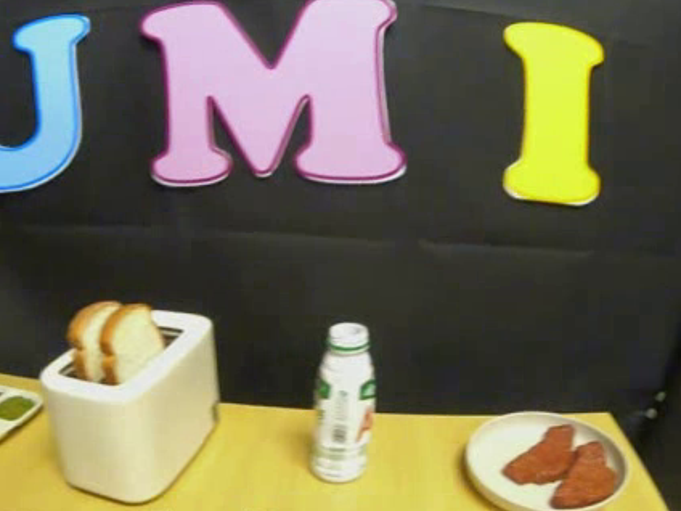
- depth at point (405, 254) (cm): 75
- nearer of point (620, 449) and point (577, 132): point (620, 449)
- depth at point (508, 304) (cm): 78
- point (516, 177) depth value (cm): 74
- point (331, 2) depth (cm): 67
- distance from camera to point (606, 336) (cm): 80
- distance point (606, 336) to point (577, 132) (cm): 38
